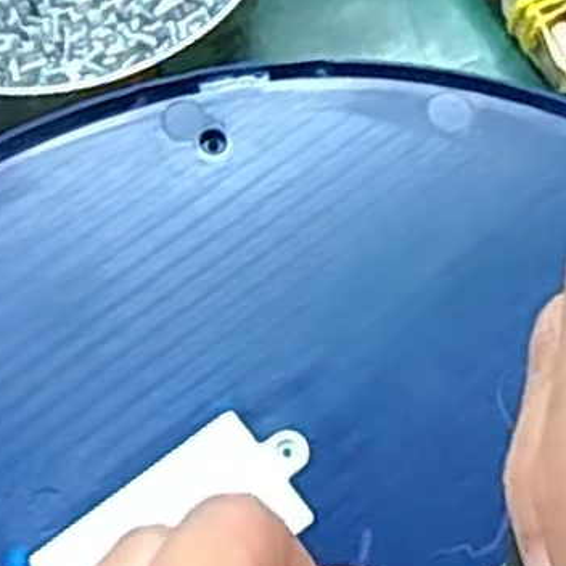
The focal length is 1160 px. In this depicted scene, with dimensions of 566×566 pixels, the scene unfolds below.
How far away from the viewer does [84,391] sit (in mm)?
285

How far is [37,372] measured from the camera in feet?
0.94

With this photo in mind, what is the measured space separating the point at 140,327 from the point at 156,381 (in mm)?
15

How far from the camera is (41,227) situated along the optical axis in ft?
0.98

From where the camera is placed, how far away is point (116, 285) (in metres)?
0.29

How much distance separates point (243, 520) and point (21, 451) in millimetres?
85

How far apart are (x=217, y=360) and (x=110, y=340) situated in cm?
2.8

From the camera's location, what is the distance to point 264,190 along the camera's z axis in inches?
11.92

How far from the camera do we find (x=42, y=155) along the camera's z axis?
304mm

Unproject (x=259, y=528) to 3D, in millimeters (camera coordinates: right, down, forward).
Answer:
(-4, 45, 215)

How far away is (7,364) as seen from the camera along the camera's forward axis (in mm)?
286

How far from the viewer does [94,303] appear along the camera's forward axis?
293mm

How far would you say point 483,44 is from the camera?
1.317ft

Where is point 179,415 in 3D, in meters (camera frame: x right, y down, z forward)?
(-0.025, 0.032, 0.283)

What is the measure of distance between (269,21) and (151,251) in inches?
5.39

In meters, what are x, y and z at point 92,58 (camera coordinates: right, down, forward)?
(-0.056, -0.066, 0.333)

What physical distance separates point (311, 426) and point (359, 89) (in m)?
0.09

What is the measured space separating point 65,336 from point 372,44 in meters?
0.17
